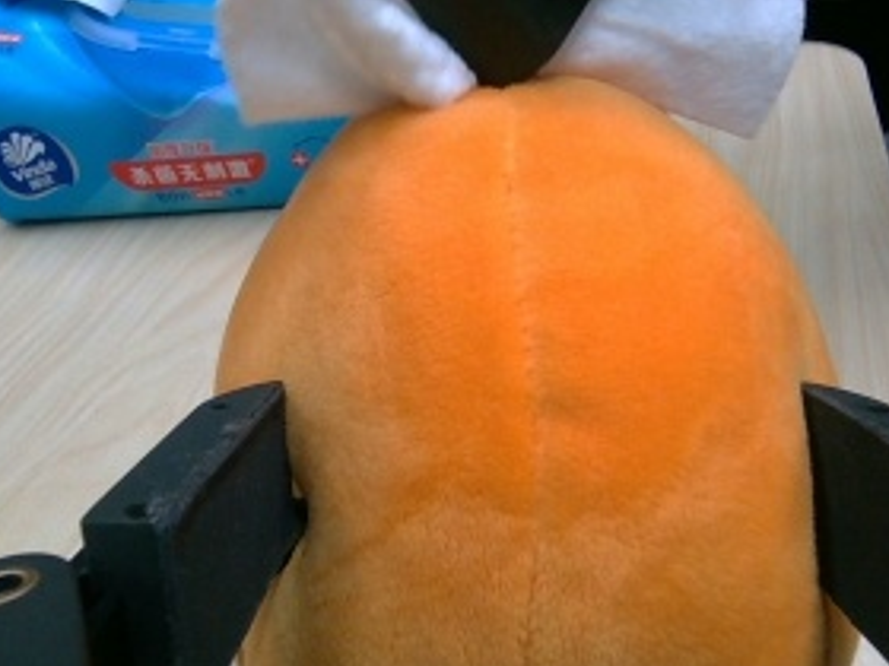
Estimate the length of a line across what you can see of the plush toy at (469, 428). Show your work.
Actual span ≈ 6.3 cm
Edges: (291, 442), (798, 405)
Span in the image = √((798 - 291)² + (442 - 405)²) = 508 px
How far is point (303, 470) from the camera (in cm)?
8.5
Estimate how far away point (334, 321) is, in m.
0.083
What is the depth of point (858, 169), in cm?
28.5
